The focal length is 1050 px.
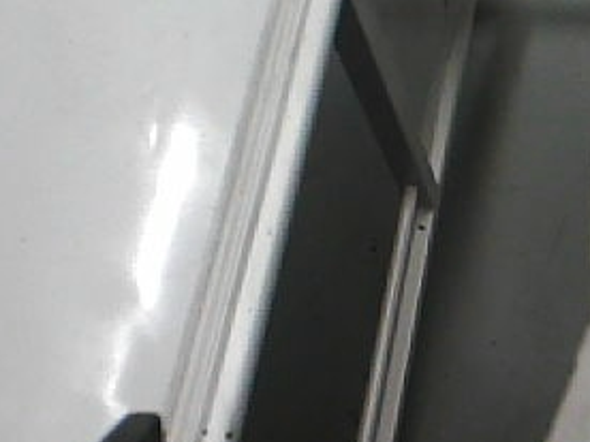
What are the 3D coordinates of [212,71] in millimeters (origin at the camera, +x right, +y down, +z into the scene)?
(-22, -41, 291)

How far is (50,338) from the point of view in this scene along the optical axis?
25.8cm

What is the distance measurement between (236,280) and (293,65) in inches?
2.58

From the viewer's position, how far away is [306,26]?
0.303 metres

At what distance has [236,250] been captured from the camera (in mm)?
279

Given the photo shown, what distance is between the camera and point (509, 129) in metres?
1.275

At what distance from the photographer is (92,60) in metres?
0.278

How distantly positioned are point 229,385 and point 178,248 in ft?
0.123

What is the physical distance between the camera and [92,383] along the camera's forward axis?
0.259 m

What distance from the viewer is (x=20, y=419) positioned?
9.88 inches

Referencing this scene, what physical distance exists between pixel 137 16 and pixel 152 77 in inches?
0.70

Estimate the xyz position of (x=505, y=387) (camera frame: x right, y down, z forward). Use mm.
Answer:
(232, 184, 1152)

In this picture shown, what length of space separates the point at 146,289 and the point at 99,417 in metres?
0.033

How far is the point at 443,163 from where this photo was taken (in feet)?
2.719

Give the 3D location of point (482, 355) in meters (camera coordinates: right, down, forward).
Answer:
(0.210, 0.151, 1.172)

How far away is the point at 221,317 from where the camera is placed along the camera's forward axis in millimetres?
273

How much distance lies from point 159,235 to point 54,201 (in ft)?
0.088

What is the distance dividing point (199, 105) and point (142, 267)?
0.048m
